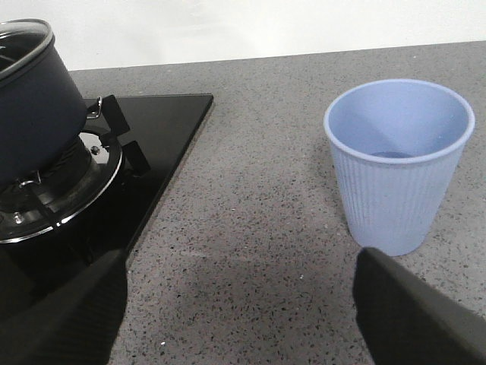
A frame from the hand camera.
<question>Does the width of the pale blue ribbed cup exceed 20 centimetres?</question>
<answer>no</answer>
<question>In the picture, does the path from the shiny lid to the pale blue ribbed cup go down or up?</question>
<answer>down</answer>
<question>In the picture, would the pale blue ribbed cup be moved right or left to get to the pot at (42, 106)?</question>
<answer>left</answer>
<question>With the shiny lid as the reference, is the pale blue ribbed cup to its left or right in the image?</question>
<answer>right</answer>
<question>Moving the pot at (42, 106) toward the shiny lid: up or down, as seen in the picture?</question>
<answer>up</answer>
